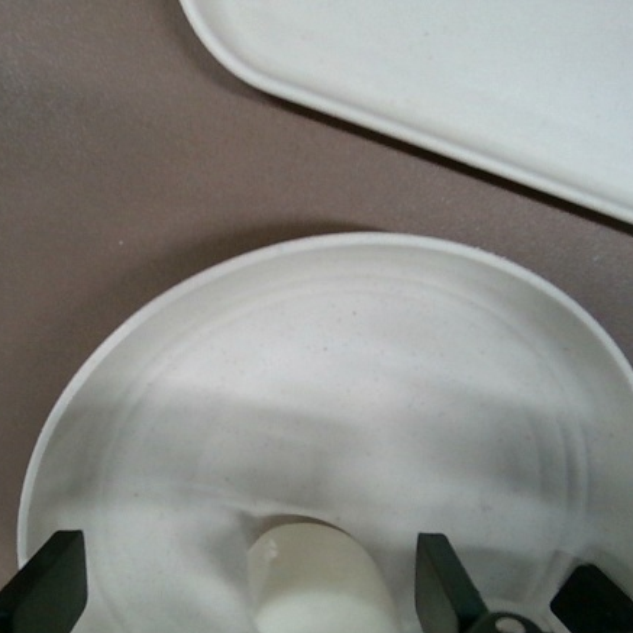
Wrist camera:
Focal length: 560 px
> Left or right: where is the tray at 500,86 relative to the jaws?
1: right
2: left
1
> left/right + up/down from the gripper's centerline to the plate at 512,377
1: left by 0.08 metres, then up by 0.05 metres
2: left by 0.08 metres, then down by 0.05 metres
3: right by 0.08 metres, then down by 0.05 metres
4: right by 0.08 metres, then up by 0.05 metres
4
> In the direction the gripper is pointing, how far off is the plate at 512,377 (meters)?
0.02 metres.
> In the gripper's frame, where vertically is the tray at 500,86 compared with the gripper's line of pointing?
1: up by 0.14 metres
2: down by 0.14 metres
1
